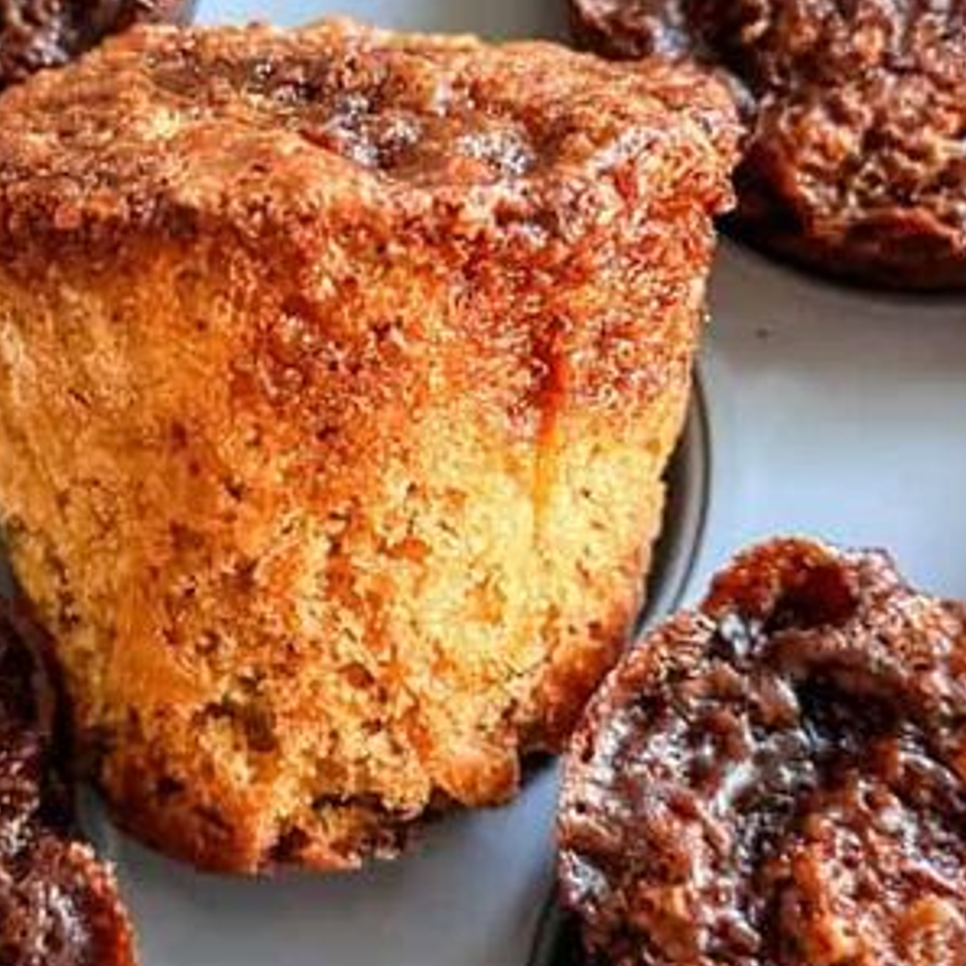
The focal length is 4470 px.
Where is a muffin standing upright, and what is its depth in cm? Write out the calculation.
Pixel: (323, 401)
Edge pixels: (265, 863), (369, 30)
Apparent size = √((369 − 265)² + (863 − 30)²) = 839 px
Real size ≈ 6.3 cm
Depth = focal length × real size / apparent size = 4470 × 6.3 / 839 = 33.6 cm
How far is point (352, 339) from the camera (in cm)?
32.5
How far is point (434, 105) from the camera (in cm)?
33.5
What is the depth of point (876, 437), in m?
0.369
